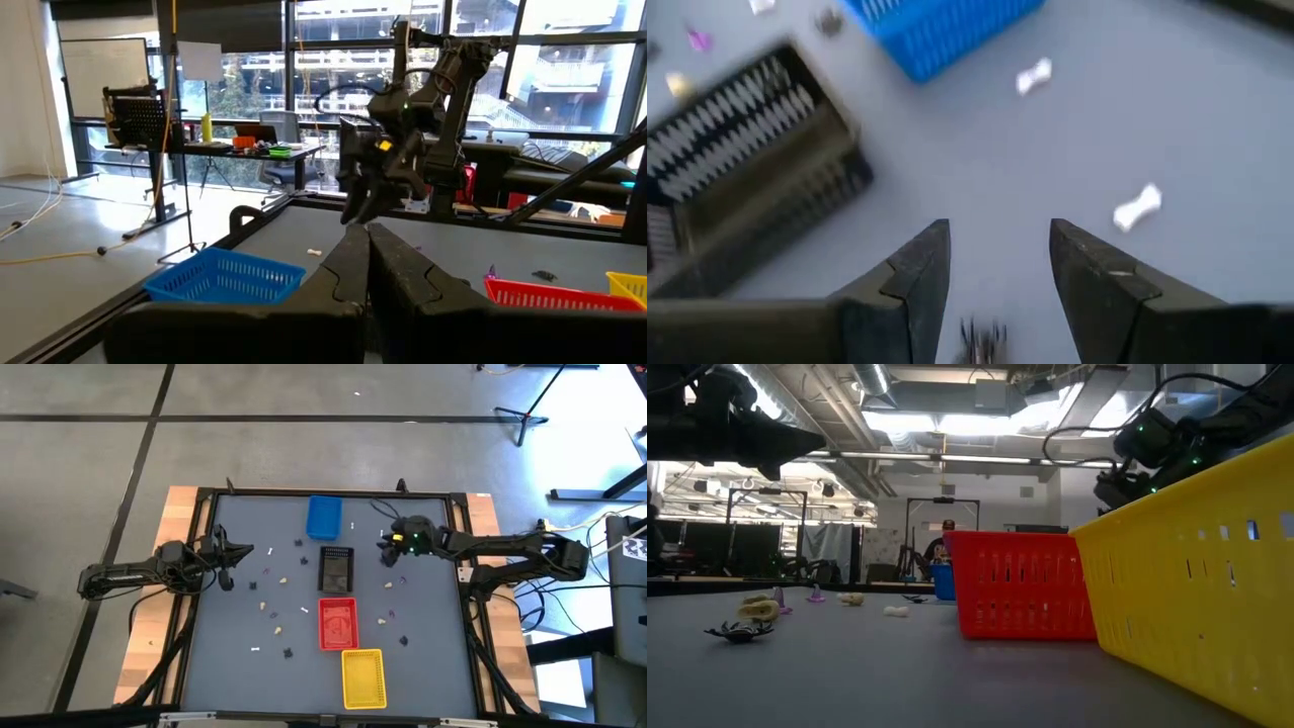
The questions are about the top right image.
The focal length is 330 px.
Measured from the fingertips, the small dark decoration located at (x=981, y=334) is 7.3 cm away.
